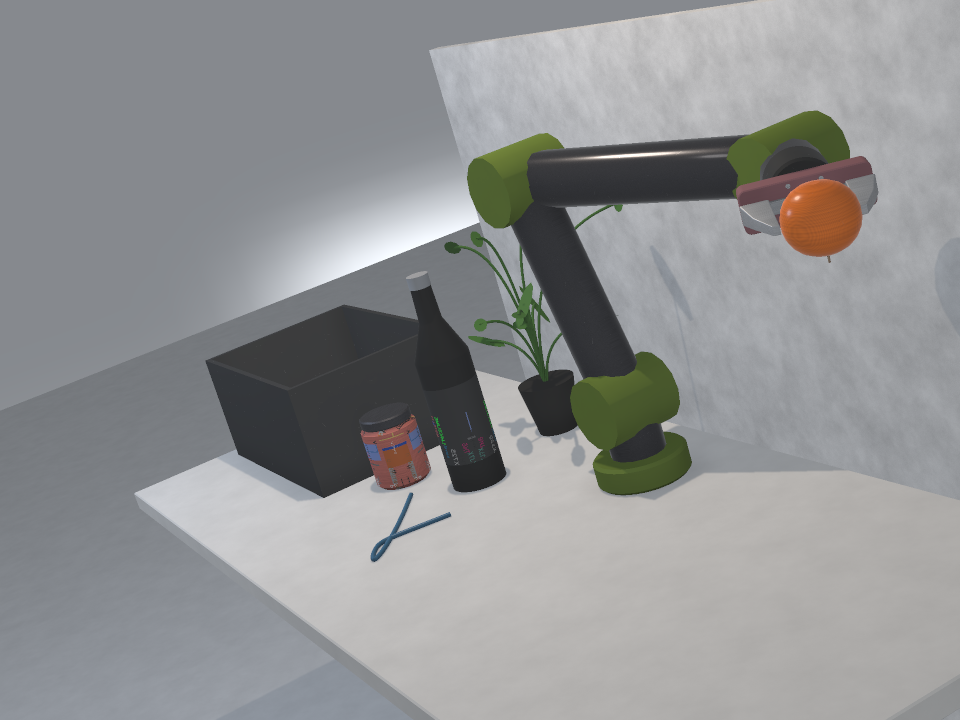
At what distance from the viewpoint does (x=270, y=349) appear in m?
2.56

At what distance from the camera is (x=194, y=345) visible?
6584mm

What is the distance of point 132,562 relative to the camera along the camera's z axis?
4.17m

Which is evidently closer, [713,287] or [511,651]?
[511,651]

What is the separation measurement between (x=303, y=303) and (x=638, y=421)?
4981 mm

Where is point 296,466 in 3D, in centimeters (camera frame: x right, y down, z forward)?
(-27.4, 15.9, 229.1)

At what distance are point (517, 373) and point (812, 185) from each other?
3.36 m

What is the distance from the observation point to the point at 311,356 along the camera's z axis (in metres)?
2.60

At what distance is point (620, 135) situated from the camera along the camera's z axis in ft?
7.37

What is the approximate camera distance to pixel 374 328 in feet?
8.25

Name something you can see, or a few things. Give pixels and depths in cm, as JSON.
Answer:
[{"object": "jar", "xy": [394, 446], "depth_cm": 215.0}]

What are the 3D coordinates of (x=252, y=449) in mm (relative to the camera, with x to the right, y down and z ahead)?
(-366, 144, 2472)

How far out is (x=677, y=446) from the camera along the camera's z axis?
1.92 metres

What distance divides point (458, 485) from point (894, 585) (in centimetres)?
73.3

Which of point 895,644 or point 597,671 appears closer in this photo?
point 895,644

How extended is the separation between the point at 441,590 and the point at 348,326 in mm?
901

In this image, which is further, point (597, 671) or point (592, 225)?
point (592, 225)

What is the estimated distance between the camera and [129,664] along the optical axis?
11.510 feet
